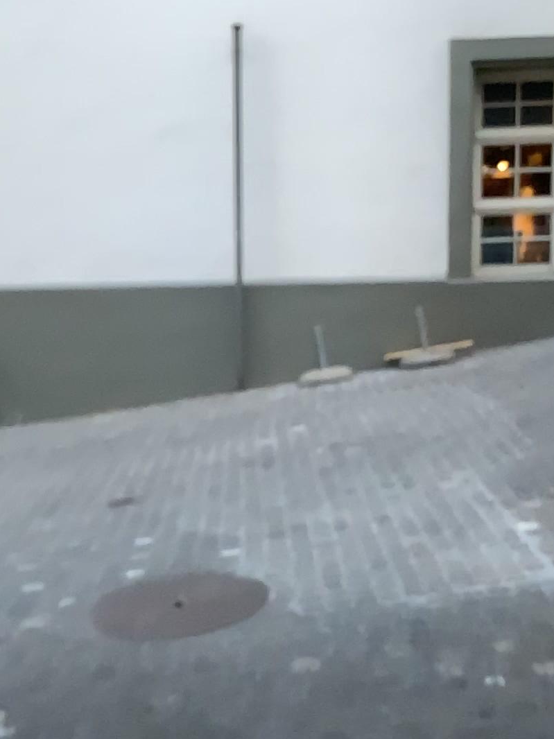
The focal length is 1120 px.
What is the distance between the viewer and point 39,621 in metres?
4.33

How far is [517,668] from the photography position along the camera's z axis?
3415mm

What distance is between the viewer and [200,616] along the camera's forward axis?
4.18 meters

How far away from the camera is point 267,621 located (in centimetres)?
405
